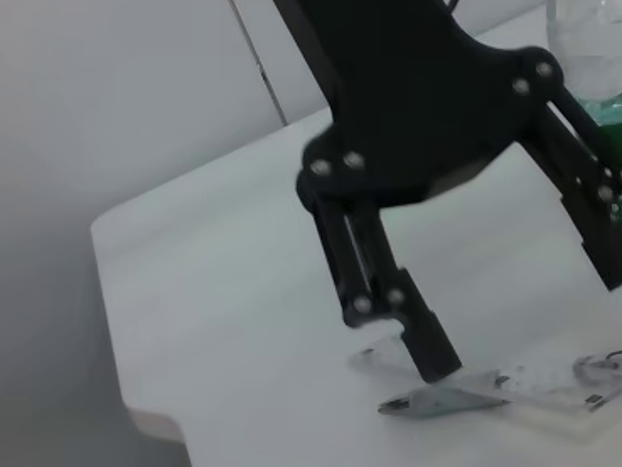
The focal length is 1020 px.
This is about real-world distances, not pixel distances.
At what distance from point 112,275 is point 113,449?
319 mm

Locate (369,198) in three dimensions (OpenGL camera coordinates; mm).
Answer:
(19, 11, -323)

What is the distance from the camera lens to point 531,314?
1.527 ft

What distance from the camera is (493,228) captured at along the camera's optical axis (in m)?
0.57

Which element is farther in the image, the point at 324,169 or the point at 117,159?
the point at 117,159

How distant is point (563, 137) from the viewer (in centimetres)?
33.7

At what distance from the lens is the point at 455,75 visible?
0.32m

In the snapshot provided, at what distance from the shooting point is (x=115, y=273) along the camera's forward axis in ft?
2.48

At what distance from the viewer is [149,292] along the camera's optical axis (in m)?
0.69

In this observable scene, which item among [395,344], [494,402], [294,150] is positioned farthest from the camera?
[294,150]

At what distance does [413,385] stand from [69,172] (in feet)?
1.82

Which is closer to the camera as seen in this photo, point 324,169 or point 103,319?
point 324,169

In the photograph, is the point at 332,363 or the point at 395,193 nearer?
the point at 395,193

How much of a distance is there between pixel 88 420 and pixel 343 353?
55.6 cm

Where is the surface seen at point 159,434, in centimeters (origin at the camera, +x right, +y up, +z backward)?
(-7.8, -10.3, -53.8)

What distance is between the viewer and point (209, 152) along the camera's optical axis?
958mm

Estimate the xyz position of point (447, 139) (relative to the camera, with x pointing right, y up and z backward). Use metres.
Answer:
(0.043, 0.030, -0.318)

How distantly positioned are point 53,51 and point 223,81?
0.494ft

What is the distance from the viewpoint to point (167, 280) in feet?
2.30

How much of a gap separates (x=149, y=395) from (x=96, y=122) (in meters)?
0.43

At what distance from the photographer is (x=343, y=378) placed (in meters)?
0.48

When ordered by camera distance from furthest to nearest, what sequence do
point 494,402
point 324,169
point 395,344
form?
1. point 395,344
2. point 494,402
3. point 324,169

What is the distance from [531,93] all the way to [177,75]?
64.2cm
